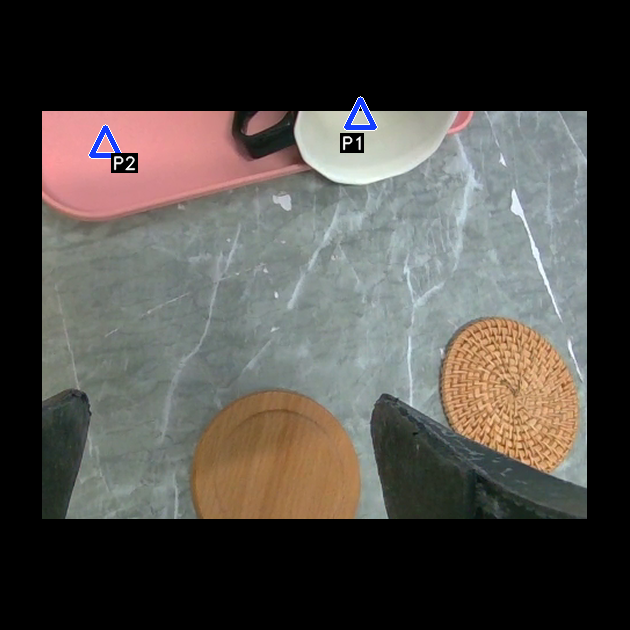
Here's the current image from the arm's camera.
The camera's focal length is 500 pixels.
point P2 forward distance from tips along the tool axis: 19 centimetres
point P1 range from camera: 30 centimetres
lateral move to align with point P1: right 7 centimetres
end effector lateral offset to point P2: left 8 centimetres
